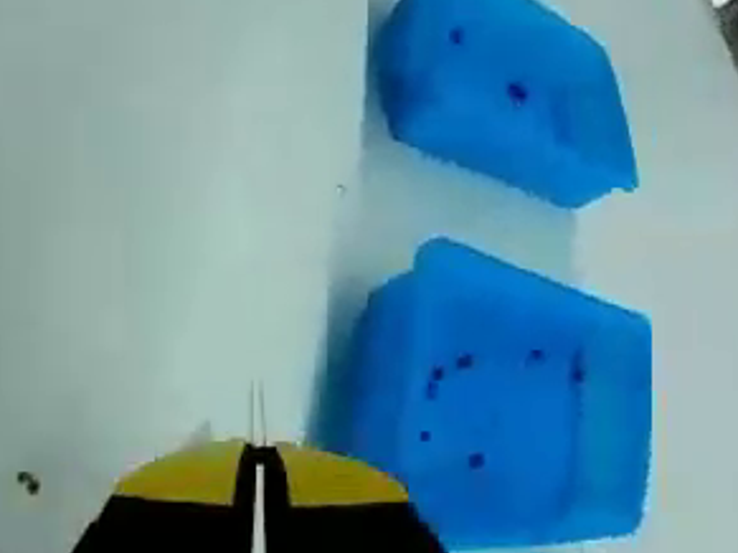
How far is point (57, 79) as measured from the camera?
0.210 metres

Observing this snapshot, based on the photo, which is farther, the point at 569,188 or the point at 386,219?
the point at 569,188

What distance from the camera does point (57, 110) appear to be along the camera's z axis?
0.681ft

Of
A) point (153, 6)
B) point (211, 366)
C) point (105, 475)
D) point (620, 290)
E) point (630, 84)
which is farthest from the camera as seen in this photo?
point (630, 84)

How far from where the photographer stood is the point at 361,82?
300 millimetres

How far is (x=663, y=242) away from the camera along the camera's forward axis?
1.413 ft

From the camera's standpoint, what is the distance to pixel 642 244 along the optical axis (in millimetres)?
409

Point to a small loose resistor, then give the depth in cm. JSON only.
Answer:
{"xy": [29, 483], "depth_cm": 16.8}

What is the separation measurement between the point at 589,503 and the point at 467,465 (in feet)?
0.265

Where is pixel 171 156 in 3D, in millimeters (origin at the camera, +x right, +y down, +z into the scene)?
(-91, -55, 232)

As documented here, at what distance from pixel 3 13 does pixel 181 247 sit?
15.7 centimetres

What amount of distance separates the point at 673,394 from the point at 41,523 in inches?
17.07

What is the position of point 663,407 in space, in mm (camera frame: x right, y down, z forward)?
(238, 110, 375)

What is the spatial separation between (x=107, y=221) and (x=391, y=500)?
0.176m

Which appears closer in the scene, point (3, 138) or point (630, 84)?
point (3, 138)

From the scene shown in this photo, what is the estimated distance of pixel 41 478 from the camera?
17.2 cm

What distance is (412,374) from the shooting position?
0.203 meters

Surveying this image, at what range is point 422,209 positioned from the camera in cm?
29.7
